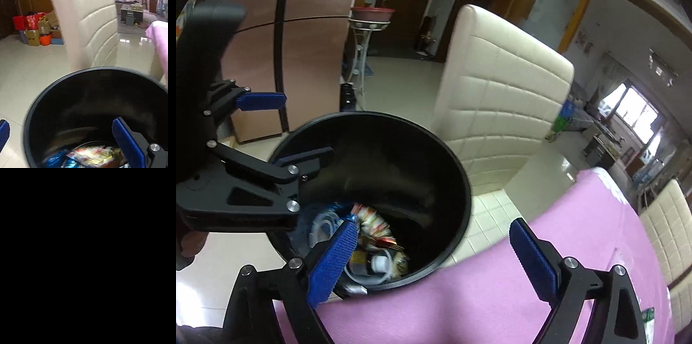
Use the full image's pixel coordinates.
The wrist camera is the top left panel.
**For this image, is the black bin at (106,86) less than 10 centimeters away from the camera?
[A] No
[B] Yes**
A

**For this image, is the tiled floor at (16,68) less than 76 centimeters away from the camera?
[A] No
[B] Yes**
A

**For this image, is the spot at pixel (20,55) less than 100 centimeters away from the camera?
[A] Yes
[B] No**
B

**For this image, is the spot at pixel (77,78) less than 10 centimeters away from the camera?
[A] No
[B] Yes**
A

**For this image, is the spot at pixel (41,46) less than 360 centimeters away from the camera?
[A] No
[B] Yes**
B

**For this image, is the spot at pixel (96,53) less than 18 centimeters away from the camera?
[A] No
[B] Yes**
A

